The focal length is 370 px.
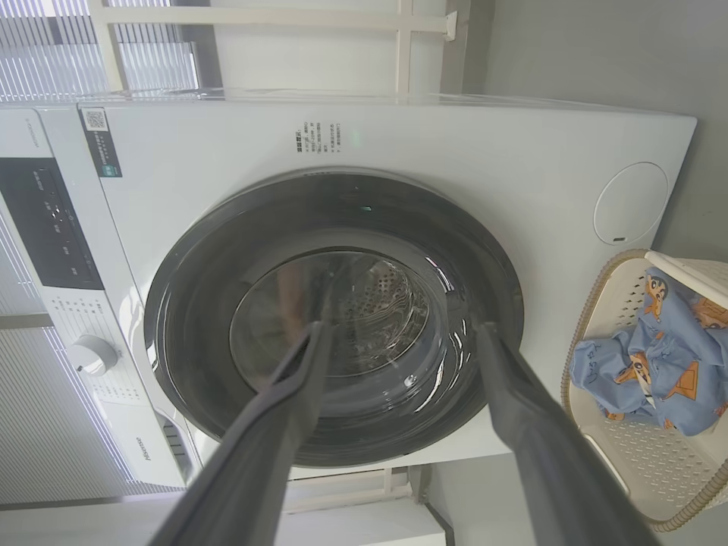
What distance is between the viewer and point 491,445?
66.1 cm

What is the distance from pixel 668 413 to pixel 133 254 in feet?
1.999

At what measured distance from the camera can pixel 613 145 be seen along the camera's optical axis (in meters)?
0.441

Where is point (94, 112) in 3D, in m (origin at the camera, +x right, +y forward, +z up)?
(-0.258, 0.385, 0.153)

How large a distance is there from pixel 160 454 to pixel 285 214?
46.9cm

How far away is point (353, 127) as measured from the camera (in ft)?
1.347

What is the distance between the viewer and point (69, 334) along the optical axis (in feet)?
1.611

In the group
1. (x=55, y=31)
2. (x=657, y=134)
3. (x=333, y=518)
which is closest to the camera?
(x=657, y=134)

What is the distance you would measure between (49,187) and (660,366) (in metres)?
0.669

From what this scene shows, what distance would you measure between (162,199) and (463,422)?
20.12 inches

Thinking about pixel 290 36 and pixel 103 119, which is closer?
pixel 103 119

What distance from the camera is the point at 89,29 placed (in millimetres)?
1168

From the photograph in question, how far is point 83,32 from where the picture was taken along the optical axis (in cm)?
117.3

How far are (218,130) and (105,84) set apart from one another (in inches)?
44.53

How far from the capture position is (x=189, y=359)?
0.477 metres

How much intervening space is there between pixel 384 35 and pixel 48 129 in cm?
105.5

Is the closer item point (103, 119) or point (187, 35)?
point (103, 119)

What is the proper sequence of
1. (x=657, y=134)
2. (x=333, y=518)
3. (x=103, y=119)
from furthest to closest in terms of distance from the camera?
(x=333, y=518), (x=657, y=134), (x=103, y=119)

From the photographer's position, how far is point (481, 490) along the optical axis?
120.2cm

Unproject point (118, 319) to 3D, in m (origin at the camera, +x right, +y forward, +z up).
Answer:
(-0.304, 0.483, -0.058)

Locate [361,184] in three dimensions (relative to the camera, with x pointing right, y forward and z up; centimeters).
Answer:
(-0.3, 38.4, 8.8)

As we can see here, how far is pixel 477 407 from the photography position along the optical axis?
1.830 feet

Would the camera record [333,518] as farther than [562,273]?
Yes
